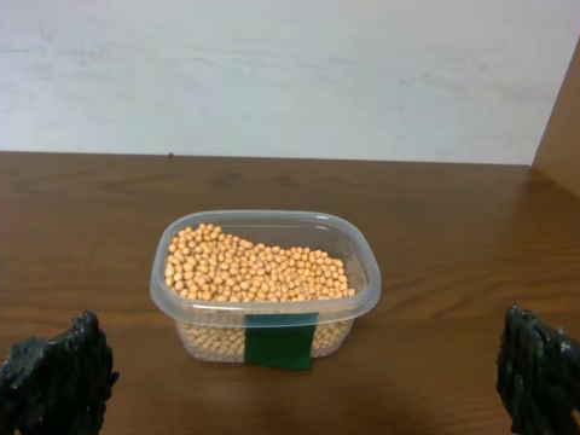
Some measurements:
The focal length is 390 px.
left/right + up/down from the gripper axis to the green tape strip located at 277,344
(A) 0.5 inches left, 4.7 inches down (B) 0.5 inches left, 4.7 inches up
(A)
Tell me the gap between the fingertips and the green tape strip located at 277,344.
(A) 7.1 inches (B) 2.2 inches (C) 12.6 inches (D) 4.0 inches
(A)
